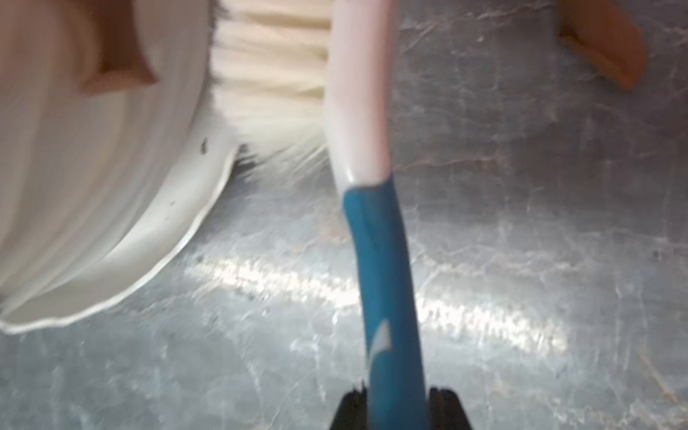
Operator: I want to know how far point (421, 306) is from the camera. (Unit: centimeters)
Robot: 18.4 cm
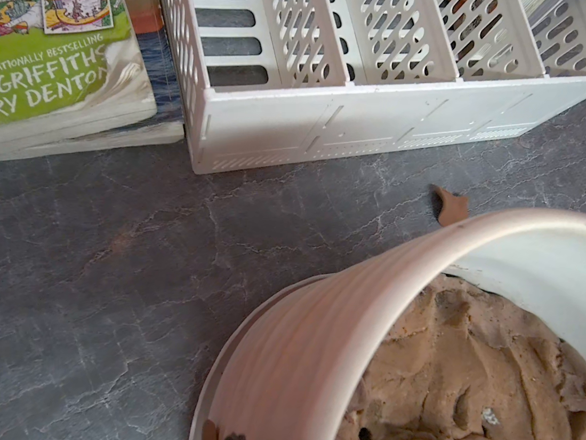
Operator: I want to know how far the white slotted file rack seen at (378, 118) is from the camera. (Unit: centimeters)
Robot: 25.1 cm
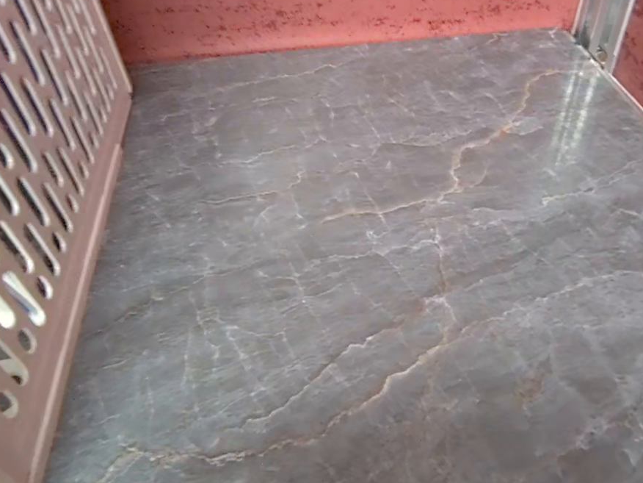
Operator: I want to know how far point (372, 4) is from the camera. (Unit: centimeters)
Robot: 41.6 cm
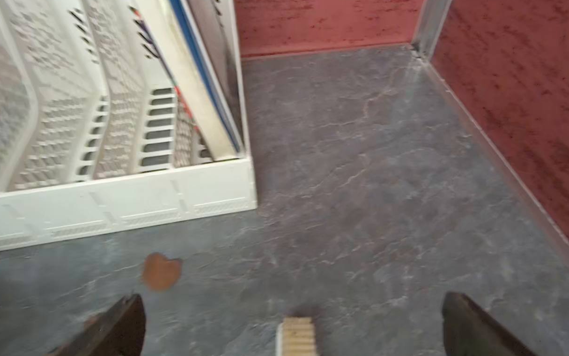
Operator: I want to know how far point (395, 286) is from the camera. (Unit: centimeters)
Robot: 35.1 cm
